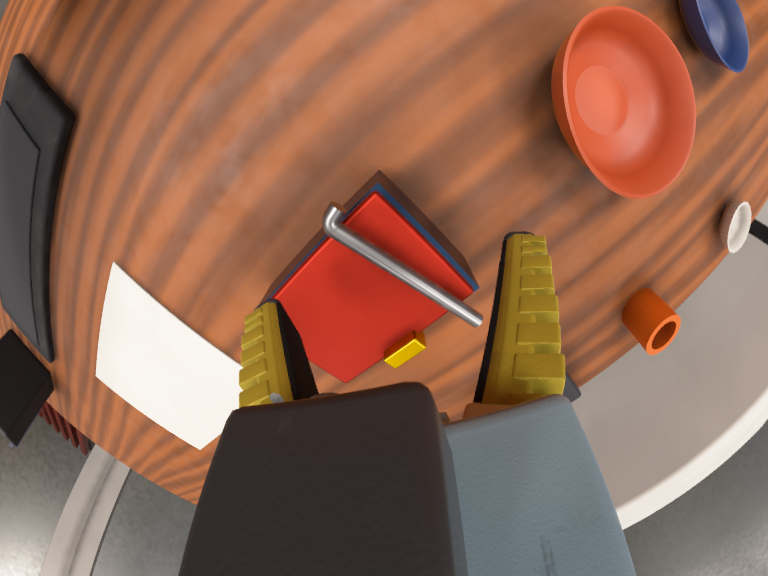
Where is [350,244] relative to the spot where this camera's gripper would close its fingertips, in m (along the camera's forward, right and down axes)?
(0.018, -0.022, -0.025)

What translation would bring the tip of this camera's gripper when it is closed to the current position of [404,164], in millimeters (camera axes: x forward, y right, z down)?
(67, 11, -92)

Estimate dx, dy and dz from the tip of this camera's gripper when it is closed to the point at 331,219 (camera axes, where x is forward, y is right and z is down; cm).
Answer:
(1.0, -3.1, -3.7)

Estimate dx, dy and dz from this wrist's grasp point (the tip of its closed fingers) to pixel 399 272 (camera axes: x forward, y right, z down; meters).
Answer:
(0.027, 0.004, -0.010)

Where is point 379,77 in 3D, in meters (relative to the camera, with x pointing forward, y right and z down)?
(0.176, -0.003, -0.146)

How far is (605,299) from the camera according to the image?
0.27 meters

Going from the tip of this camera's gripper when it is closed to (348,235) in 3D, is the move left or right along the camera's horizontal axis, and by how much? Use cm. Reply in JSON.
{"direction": "left", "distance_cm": 2.3}

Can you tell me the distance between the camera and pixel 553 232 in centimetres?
23.4

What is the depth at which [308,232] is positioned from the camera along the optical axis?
23.8 cm

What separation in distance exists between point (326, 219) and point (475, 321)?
0.362ft

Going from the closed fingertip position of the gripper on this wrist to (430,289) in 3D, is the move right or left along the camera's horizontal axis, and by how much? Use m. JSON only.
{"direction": "right", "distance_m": 0.023}

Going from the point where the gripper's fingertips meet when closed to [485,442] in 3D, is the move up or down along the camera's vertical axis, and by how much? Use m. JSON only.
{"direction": "down", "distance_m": 0.025}

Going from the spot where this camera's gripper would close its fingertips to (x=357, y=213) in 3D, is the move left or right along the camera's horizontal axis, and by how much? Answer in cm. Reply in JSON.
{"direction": "left", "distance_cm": 1.9}

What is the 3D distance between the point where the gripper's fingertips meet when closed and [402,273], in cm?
2.9

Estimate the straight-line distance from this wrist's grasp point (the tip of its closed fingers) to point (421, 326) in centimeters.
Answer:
8.0

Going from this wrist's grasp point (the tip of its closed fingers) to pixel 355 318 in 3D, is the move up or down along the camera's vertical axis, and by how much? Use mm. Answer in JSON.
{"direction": "down", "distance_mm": 20}

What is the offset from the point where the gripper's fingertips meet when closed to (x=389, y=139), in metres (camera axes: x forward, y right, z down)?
(0.057, 0.000, -0.108)

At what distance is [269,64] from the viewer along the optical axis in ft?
0.55
